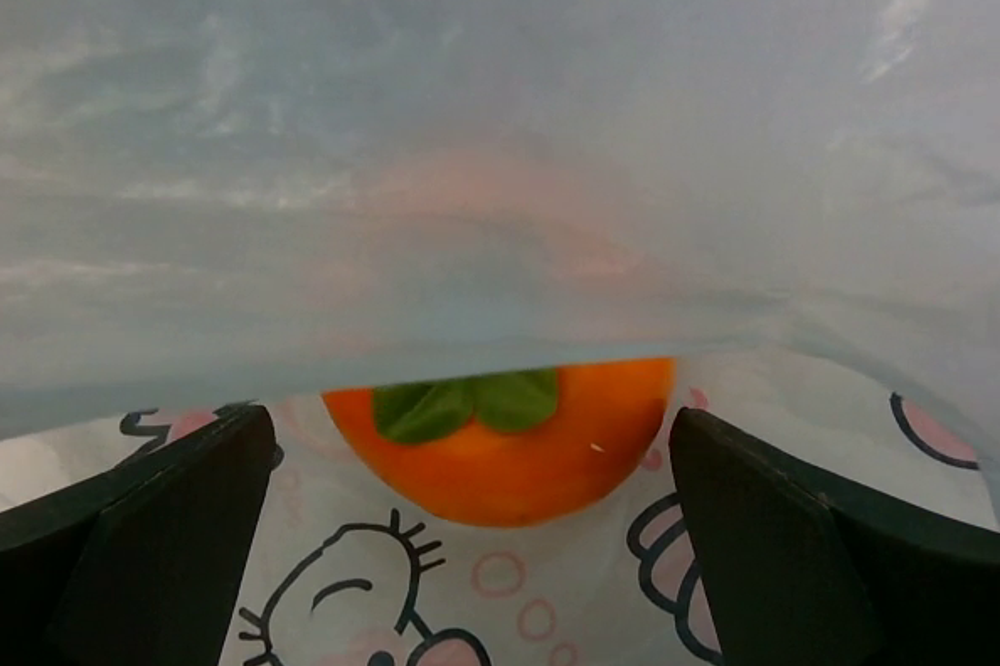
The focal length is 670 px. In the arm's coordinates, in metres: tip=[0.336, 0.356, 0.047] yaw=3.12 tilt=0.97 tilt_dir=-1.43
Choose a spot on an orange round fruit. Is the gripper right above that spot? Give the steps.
Orange round fruit: at (500, 441)
Where the gripper would land: (458, 412)
Gap right in the image ≈ 0.012 m
Gap up in the image ≈ -0.005 m
Image right, in the arm's axes = (cos(yaw), sin(yaw)) = (cos(3.12), sin(3.12)) = (-1.000, 0.022)
Image up, in the arm's axes = (-sin(yaw), cos(yaw)) = (-0.022, -1.000)
Move = gap right × image right + gap up × image up = 0.012 × (-1.000, 0.022) + (-0.005) × (-0.022, -1.000) = (-0.012, 0.005) m
Target = tip + move = (0.336, 0.356) + (-0.012, 0.005) = (0.324, 0.361) m
Distance to move = √((-0.012)² + 0.005²) = 0.013 m
Lined up (within 0.02 m)? 0.013 < 0.02, so yes
